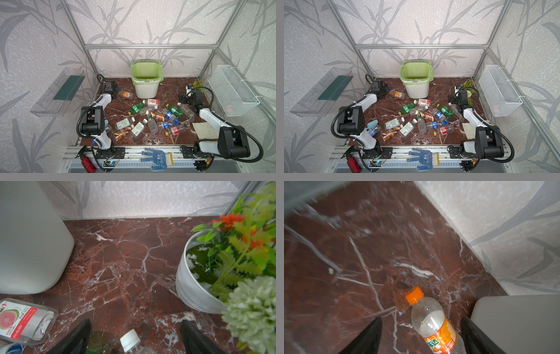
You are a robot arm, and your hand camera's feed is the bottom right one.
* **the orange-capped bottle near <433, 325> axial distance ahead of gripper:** 4 cm
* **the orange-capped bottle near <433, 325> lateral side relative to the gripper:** right
